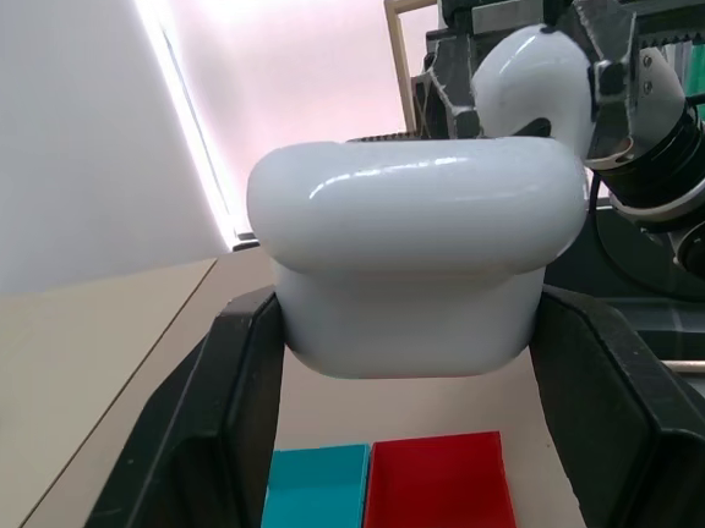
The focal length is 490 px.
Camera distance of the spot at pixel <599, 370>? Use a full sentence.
In this image, the depth of the spot at pixel <599, 370> is roughly 6.8 centimetres.
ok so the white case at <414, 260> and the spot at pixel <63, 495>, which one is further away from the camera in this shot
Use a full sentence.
Seen from the camera, of the white case at <414, 260> and the spot at pixel <63, 495> the further one is the spot at pixel <63, 495>.
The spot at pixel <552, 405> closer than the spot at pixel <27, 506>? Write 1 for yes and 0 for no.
1
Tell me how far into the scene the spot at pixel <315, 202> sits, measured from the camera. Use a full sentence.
From the lens, the spot at pixel <315, 202> is about 7.1 centimetres away.
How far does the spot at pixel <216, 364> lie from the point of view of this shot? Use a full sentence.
The estimated depth of the spot at pixel <216, 364> from the camera is 6.9 centimetres.
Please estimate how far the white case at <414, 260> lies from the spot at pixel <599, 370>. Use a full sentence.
A straight line from the white case at <414, 260> to the spot at pixel <599, 370> would be 3.1 centimetres long.
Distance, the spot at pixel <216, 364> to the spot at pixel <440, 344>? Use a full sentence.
The segment joining the spot at pixel <216, 364> and the spot at pixel <440, 344> has a length of 4.2 centimetres.
